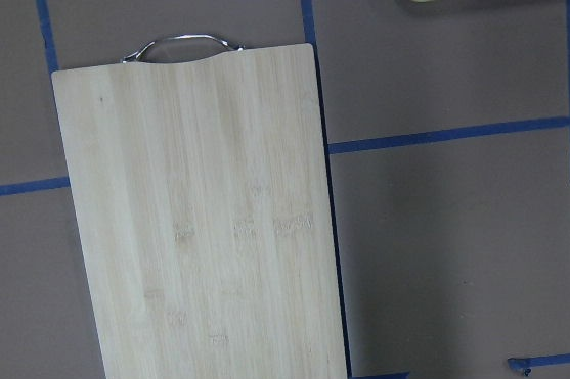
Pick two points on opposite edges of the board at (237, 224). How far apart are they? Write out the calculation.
True size ≈ 24.2 cm
Endpoints: (81, 241), (330, 214)
Size in pixels = √((330 - 81)² + (241 - 214)²) = 250 px
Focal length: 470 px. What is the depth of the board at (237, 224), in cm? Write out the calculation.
Distance = focal length × true size / size in pixels = 470 × 24.2 / 250 = 45.5 cm
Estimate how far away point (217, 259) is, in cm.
46.0
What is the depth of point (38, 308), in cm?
48.0
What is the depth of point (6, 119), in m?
0.450
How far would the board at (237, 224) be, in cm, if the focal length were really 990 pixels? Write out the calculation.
Distance = focal length × true size / size in pixels = 990 × 24.2 / 250 = 95.8 cm
